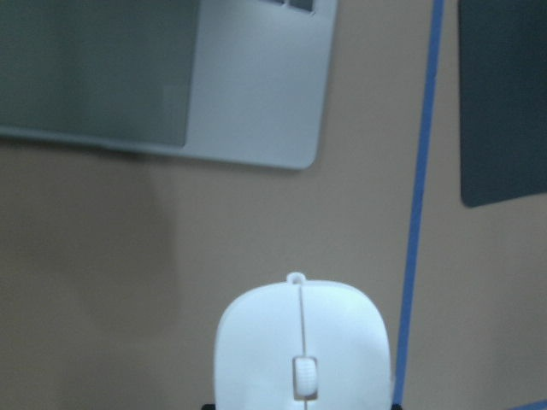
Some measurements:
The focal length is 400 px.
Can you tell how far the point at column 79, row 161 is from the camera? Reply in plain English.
From the viewpoint of this photo, the point at column 79, row 161 is 21.7 cm away.
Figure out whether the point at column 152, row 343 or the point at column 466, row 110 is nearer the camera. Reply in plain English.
Looking at the point at column 466, row 110 and the point at column 152, row 343, the camera sits closer to the point at column 152, row 343.
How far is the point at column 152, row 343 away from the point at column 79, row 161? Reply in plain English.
The real-world distance between the point at column 152, row 343 and the point at column 79, row 161 is approximately 11.6 cm.
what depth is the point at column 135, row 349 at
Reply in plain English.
The point at column 135, row 349 appears at a camera distance of 24.1 cm.
